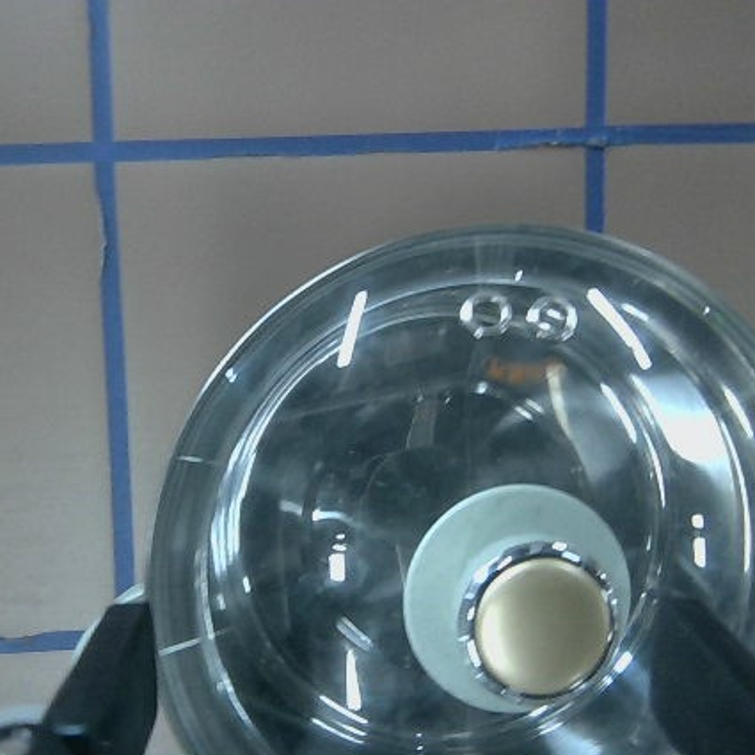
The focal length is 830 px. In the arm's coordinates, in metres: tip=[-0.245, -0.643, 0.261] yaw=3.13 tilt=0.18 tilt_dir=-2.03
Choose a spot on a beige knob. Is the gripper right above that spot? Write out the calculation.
Beige knob: pixel (542, 626)
Spot straight below the gripper: (337, 477)
Gap right in the image ≈ 0.046 m
Gap up in the image ≈ -0.020 m
Image right, in the arm's axes = (cos(yaw), sin(yaw)) = (cos(3.13), sin(3.13)) = (-1.000, 0.012)
Image up, in the arm's axes = (-sin(yaw), cos(yaw)) = (-0.012, -1.000)
Move = gap right × image right + gap up × image up = 0.046 × (-1.000, 0.012) + (-0.020) × (-0.012, -1.000) = (-0.046, 0.021) m
Goal = tip + move = (-0.245, -0.643) + (-0.046, 0.021) = (-0.291, -0.622) m
Length of the move = √((-0.046)² + 0.021²) = 0.051 m
Lined up (within 0.02 m)? 0.051 ≥ 0.02, so no
